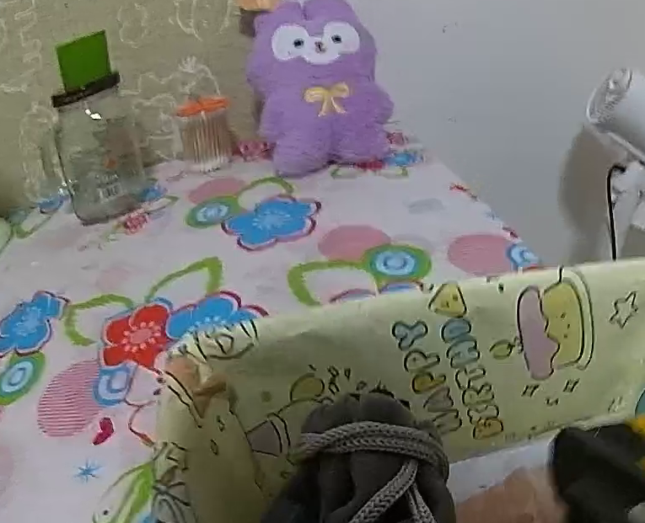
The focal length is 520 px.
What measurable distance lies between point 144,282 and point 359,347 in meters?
0.271

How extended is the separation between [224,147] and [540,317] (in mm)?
467

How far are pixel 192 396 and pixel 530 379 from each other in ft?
0.394

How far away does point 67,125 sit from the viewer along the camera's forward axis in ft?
1.483

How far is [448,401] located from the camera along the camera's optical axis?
0.174 metres

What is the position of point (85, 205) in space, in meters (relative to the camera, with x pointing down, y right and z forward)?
(-0.066, -0.242, 0.488)

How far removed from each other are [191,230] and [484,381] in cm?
32.9

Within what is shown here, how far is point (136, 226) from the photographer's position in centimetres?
47.6

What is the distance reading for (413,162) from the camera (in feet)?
1.690

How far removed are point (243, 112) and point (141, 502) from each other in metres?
0.494

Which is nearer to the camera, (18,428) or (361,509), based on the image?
(361,509)

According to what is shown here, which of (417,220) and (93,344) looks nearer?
(93,344)

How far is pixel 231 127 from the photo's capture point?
62.4 cm

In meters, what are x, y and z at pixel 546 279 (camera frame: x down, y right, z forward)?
(0.004, 0.075, 0.163)

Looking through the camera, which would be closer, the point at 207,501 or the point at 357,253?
the point at 207,501

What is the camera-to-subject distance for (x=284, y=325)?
0.156 m

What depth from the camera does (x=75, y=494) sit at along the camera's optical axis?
0.227 meters

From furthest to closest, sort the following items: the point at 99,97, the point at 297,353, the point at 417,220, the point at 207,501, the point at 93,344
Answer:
1. the point at 99,97
2. the point at 417,220
3. the point at 93,344
4. the point at 297,353
5. the point at 207,501

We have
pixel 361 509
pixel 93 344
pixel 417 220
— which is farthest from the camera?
pixel 417 220

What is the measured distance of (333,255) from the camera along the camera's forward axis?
1.233ft

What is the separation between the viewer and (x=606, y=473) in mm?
81

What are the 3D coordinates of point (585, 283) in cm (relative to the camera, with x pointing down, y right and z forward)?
(0.5, 9.1, 16.4)

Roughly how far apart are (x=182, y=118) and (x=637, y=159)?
1.792ft
